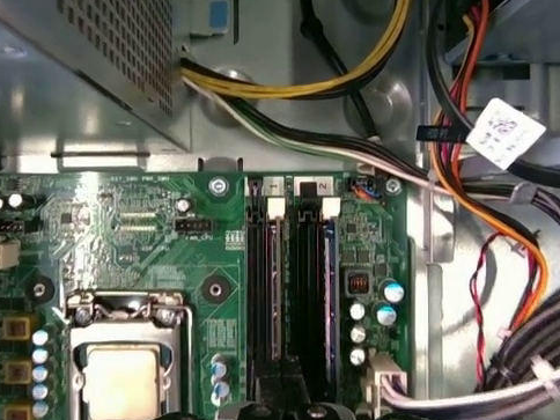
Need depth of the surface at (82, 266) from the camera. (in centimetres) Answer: 18.8 centimetres
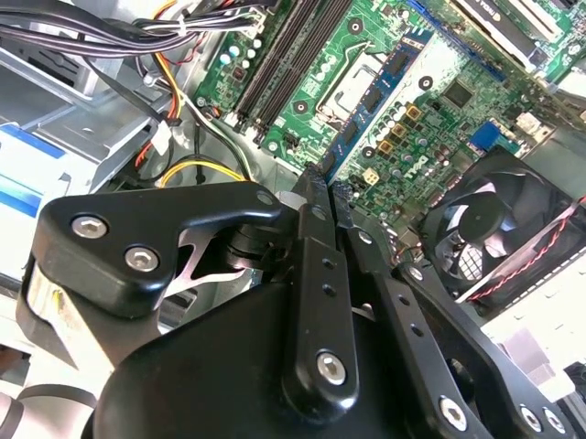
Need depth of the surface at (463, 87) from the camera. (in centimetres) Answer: 29.8 centimetres
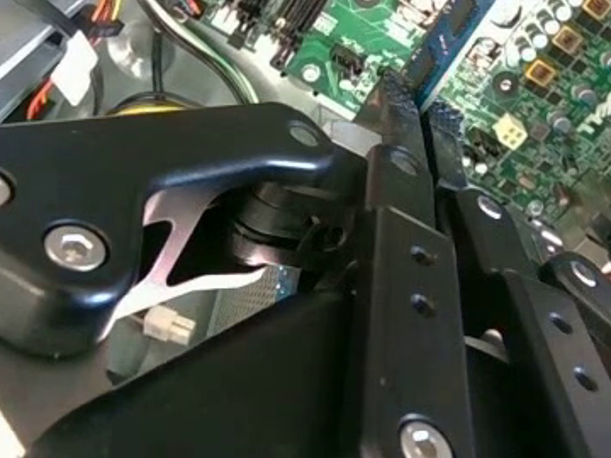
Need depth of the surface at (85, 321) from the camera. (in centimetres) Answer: 7.2 centimetres
